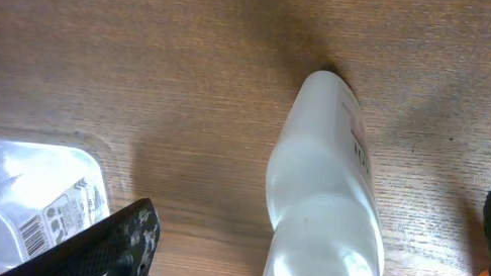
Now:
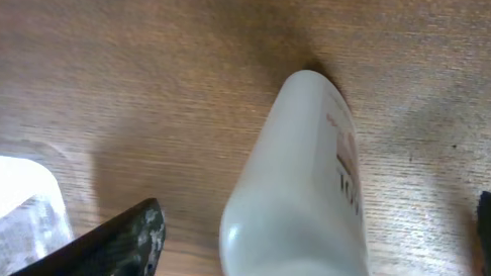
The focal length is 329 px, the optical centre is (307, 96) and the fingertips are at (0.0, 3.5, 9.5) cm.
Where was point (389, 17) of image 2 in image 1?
[393, 27]
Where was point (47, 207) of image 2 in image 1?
[95, 191]
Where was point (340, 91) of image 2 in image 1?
[352, 89]
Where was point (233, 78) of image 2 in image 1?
[260, 78]
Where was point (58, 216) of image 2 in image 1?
[101, 200]
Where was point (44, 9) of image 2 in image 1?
[106, 20]
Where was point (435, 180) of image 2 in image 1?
[435, 170]
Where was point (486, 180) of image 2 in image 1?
[480, 170]
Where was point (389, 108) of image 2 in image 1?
[393, 105]
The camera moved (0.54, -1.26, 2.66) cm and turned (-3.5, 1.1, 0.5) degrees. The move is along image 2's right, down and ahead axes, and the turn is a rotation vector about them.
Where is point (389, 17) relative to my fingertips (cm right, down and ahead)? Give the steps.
Match in image 1: (393, 27)
Lens distortion: small
Without the rotation = (393, 27) rotated by (3.5, -1.1, -0.5) degrees = (387, 5)
Parallax in y = 5 - 17 = -12 px
Pixels from centre = 5 - 96 = -91 px
Depth = (focal length × move down - pixels from centre × move ahead) / parallax = (329 × (-1.26) - (-91) × 2.66) / (-12) = (-414.54 - (-242.06)) / (-12) = -172.48 / (-12) = 14.4 cm
Right of the camera = (x - centre x) × depth / focal length = (389 - 307) × 14.4 / 329 = 3.6 cm
Down from the camera = (y - centre y) × depth / focal length = (17 - 96) × 14.4 / 329 = -3.5 cm
Offset = (right, down, depth) - fingertips = (3.6, -3.5, 14.4) - (0.0, 3.5, 9.5) = (3.6, -7.0, 4.9) cm
Between the fingers? no
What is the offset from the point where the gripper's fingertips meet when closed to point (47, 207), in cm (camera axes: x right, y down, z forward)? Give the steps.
Match in image 1: (95, 191)
Lens distortion: small
Without the rotation = (95, 191) rotated by (3.5, -1.1, -0.5) degrees = (90, 172)
Parallax in x = 90 - 47 = 43 px
Pixels from centre = 90 - 307 = -217 px
Depth = (focal length × move right - pixels from centre × move ahead) / parallax = (329 × 0.54 - (-217) × 2.66) / 43 = (177.66 - (-577.22)) / 43 = 754.88 / 43 = 17.6 cm
Right of the camera ≈ -14.1 cm
Down from the camera ≈ 6.0 cm
Offset = (right, down, depth) - fingertips = (-14.1, 6.0, 17.6) - (0.0, 3.5, 9.5) = (-14.1, 2.5, 8.1) cm
Between the fingers? no
